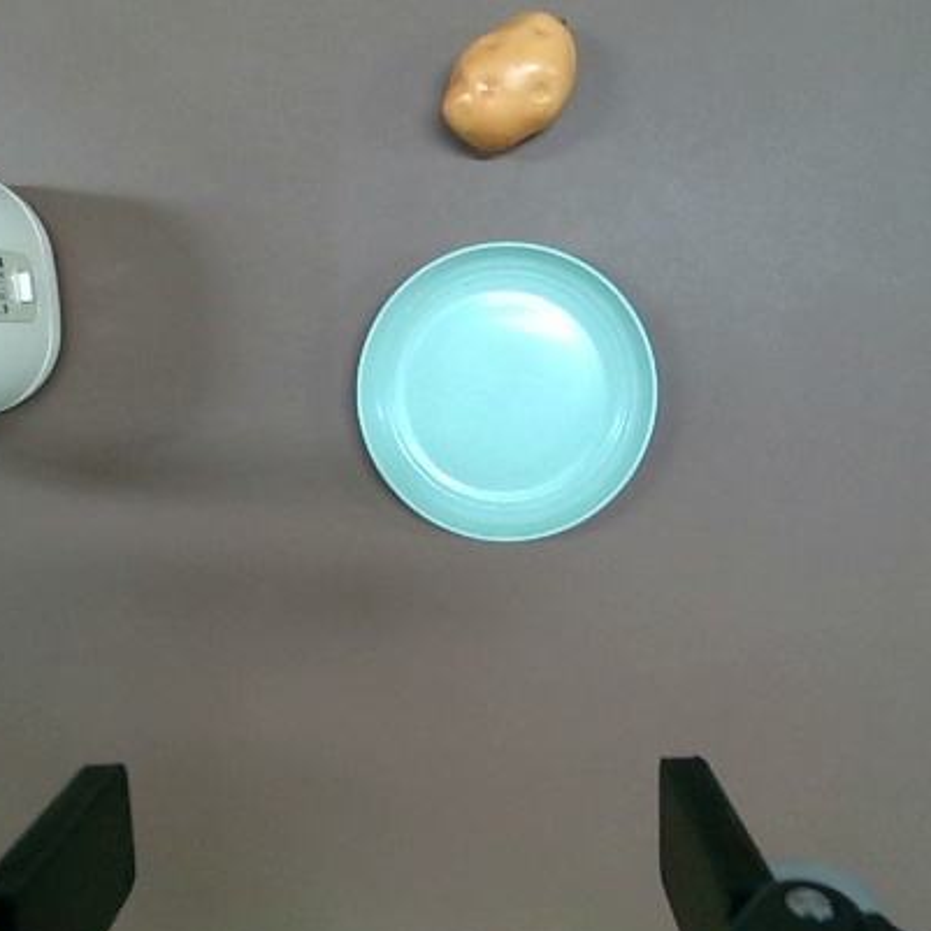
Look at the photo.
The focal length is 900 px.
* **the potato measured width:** 9 cm
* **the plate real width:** 20 cm
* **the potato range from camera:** 54 cm
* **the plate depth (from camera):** 60 cm
